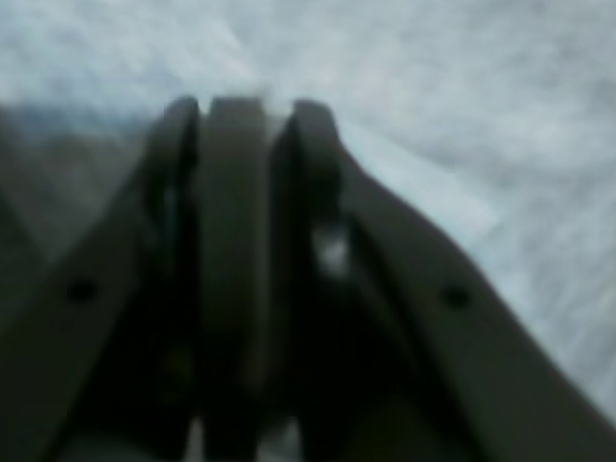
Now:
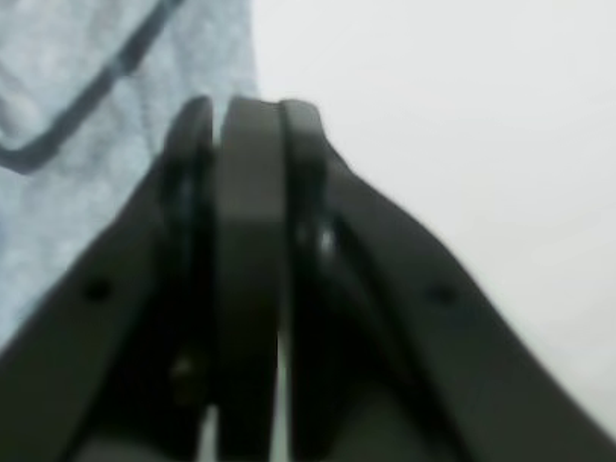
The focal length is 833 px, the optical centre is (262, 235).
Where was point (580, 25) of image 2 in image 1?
out of view
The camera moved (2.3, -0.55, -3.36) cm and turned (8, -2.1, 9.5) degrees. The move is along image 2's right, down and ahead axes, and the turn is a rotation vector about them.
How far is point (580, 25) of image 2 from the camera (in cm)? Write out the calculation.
In image 1: out of view, so can't triangulate
Depth ≈ 21.5 cm
